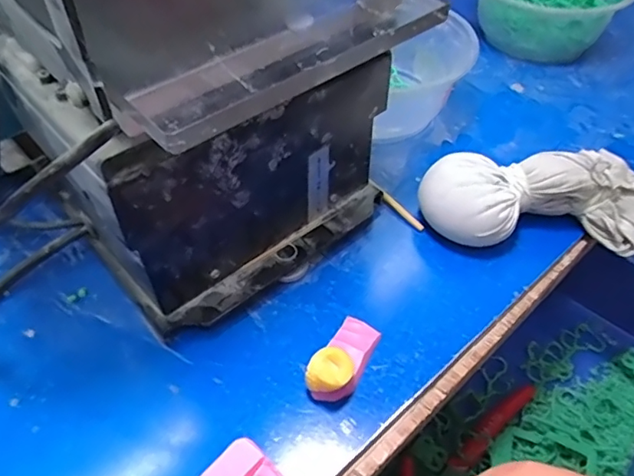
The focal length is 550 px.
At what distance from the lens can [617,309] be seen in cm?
44.8

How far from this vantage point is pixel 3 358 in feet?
0.96

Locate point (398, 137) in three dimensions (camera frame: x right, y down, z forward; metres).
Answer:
(0.060, -0.074, 0.401)

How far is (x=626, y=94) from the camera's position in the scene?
43.4cm

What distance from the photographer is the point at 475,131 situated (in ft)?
1.33

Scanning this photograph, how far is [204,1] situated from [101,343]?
0.591ft

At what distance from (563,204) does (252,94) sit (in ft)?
0.75

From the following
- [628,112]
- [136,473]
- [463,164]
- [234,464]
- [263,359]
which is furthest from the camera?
[628,112]

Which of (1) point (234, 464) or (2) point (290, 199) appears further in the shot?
(2) point (290, 199)

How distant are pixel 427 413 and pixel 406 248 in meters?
0.10

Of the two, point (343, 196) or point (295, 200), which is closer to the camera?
point (295, 200)

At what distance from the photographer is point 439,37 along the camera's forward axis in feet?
1.37

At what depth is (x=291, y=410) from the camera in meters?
0.27

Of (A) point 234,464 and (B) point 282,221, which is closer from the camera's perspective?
(A) point 234,464

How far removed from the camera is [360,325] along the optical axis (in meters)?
0.30

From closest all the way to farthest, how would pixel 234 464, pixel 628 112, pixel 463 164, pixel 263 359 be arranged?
pixel 234 464 < pixel 263 359 < pixel 463 164 < pixel 628 112

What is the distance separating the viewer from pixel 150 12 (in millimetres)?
214

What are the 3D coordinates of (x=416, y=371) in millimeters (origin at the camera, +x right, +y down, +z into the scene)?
(51, 69, 282)

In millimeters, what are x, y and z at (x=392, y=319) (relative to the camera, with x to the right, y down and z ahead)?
(42, 45, 302)

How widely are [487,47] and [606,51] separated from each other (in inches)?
4.17

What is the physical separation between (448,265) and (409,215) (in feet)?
0.14

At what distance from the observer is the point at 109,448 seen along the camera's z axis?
26.3 centimetres

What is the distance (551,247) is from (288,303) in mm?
164
